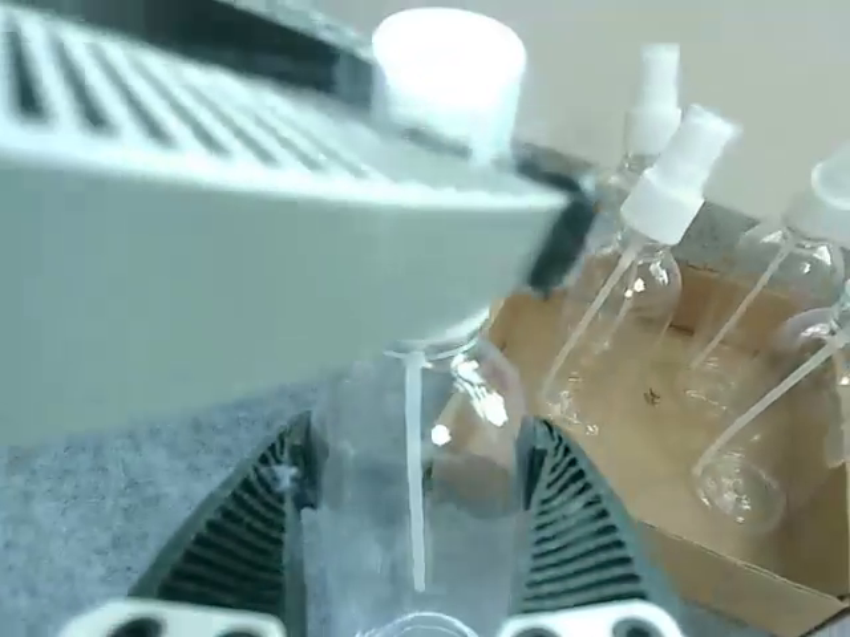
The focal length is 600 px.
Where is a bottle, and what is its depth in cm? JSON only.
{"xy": [620, 301], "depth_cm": 22.2}
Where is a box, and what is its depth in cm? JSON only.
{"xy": [780, 580], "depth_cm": 19.3}
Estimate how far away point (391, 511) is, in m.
0.111
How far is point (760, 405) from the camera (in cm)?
22.1
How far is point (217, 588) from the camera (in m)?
0.080
